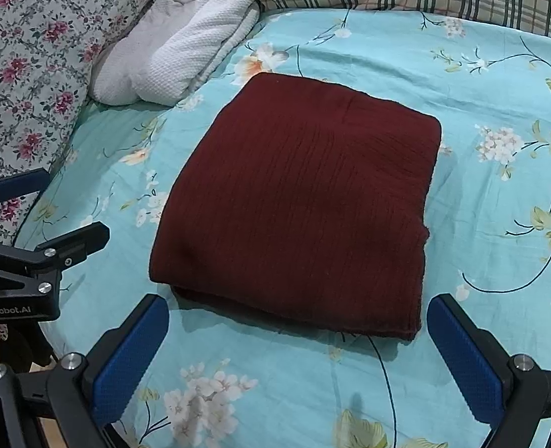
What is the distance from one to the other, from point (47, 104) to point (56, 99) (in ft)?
0.075

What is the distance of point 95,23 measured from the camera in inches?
18.85

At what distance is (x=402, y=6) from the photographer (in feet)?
1.445

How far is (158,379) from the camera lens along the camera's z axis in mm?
249

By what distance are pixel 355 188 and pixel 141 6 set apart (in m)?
0.755

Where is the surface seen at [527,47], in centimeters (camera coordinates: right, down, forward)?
(40.9, -28.7, 31.4)

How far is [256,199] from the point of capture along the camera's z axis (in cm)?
25.9

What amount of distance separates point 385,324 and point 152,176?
37.0 cm

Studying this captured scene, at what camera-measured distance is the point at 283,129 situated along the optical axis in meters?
0.295

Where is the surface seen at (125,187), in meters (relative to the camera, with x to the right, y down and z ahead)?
(-0.230, -0.054, 0.429)

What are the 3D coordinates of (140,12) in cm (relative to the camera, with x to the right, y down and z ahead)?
(-36.2, -53.7, 60.3)

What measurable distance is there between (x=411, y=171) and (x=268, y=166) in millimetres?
132

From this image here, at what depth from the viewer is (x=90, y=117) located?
594 millimetres

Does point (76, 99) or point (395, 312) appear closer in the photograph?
point (395, 312)

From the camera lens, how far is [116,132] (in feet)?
1.759

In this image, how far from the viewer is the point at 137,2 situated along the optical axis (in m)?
0.569

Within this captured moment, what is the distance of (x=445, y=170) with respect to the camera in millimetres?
305

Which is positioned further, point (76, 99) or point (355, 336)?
point (76, 99)

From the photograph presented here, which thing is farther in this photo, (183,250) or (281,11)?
(281,11)

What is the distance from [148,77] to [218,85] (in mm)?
144

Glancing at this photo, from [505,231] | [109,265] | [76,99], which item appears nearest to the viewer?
[505,231]

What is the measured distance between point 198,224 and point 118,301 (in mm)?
154

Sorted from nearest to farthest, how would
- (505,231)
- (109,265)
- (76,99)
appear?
(505,231), (109,265), (76,99)
